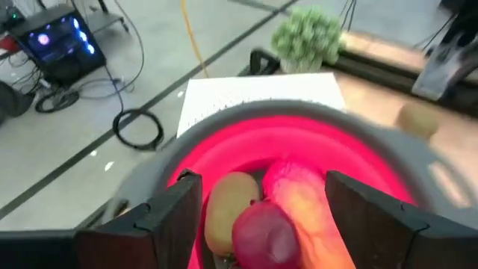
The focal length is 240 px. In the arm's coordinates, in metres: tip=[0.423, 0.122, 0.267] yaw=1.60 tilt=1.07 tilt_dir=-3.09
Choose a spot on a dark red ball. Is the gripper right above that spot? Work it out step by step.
Dark red ball: pixel (266, 233)
Where the gripper would land: (261, 222)
Gap right in the image ≈ 0.003 m
Gap up in the image ≈ -0.007 m
Image right, in the arm's axes = (cos(yaw), sin(yaw)) = (cos(1.60), sin(1.60)) = (-0.029, 1.000)
Image up, in the arm's axes = (-sin(yaw), cos(yaw)) = (-1.000, -0.029)
Move = gap right · image right + gap up · image up = 0.003 · (-0.029, 1.000) + (-0.007) · (-1.000, -0.029) = (0.007, 0.003) m
New position = tip + move = (0.423, 0.122) + (0.007, 0.003) = (0.430, 0.125) m
Length of the move = √(0.007² + 0.003²) = 0.008 m
Lined up (within 0.02 m)? 0.008 < 0.02, so yes
